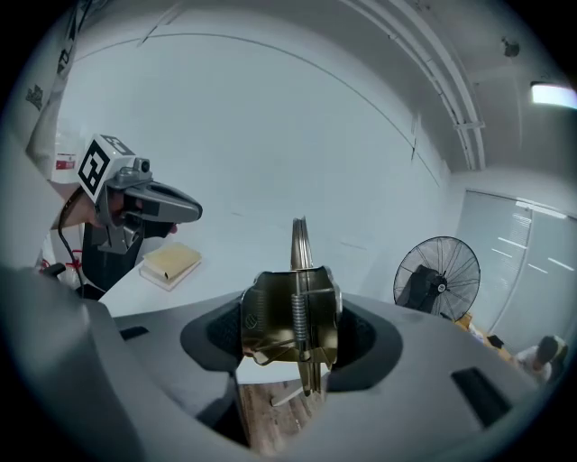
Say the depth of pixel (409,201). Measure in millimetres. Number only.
1058

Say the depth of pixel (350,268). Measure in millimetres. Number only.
1027

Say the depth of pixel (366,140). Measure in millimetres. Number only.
778

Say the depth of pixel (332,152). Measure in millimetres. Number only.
741

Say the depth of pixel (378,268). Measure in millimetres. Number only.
1147

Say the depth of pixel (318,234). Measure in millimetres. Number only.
857

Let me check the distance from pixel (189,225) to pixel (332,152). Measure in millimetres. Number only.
905

